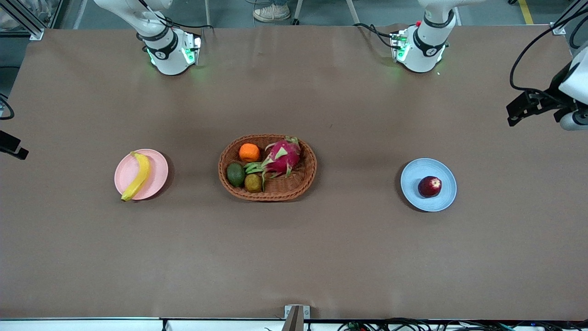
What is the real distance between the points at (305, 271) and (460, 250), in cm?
53.0
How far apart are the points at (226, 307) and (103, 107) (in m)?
0.930
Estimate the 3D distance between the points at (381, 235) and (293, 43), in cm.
87.9
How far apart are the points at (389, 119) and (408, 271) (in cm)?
56.8
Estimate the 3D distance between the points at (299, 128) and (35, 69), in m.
1.177
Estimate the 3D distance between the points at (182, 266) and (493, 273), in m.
1.031
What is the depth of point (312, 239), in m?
1.038
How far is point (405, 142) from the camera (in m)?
1.161
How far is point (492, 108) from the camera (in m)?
1.214
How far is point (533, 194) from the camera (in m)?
1.081
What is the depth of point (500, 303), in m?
0.960
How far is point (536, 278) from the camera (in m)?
0.981
